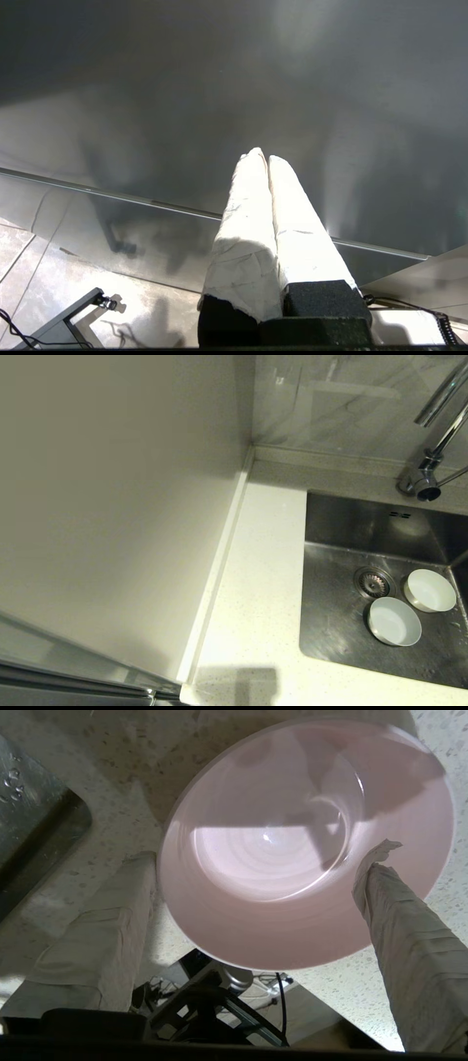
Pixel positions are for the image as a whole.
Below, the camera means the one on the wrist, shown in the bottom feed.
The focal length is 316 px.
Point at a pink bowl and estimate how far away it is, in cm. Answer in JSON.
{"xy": [301, 841], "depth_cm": 16.9}
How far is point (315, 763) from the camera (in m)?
0.144
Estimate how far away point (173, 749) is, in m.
0.139
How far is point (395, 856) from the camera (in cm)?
14.9
